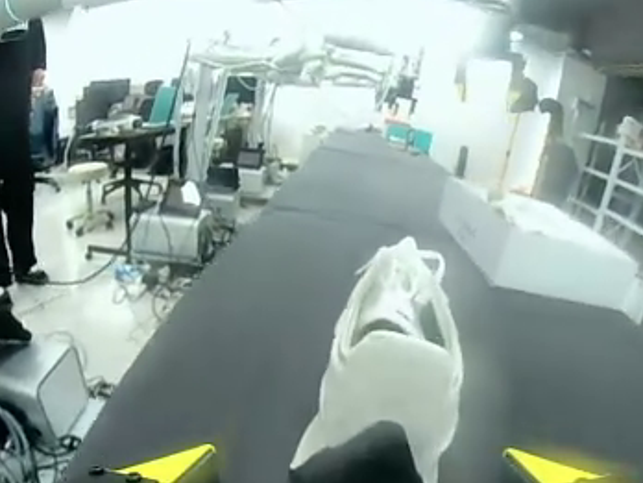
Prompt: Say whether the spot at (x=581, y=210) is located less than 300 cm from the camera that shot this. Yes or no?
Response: no

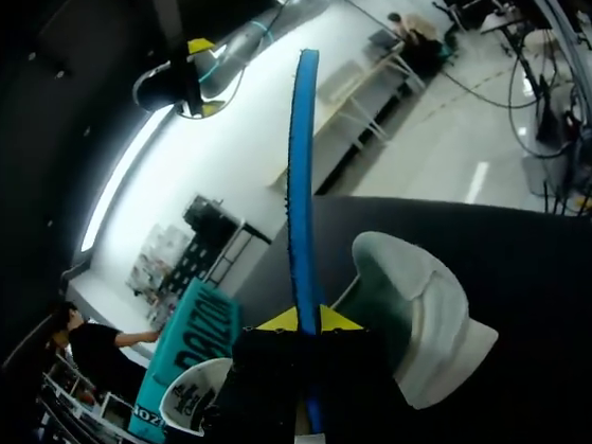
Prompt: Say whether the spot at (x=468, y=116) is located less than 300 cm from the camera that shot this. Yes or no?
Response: yes

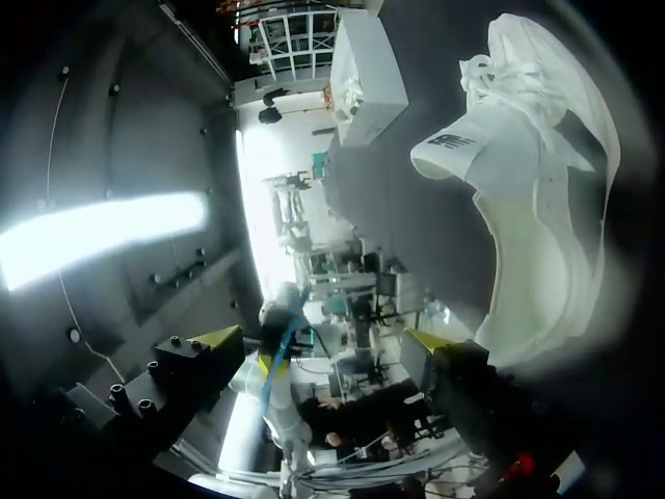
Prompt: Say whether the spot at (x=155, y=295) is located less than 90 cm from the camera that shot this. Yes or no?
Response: no

